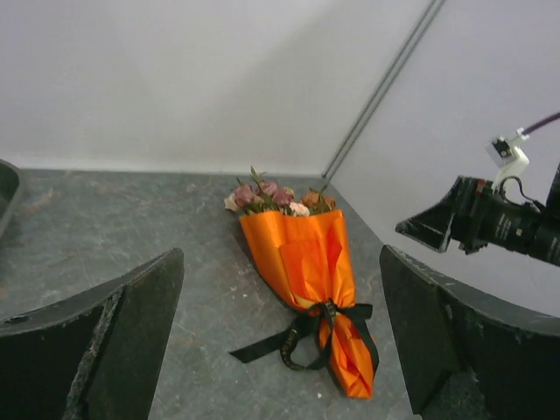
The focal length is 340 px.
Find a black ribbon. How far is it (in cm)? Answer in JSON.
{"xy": [284, 341], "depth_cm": 57.2}
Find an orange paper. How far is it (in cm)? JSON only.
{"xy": [300, 253], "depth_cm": 64.7}
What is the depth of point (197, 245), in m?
0.655
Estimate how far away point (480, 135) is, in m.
0.809
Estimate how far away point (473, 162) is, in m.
0.823
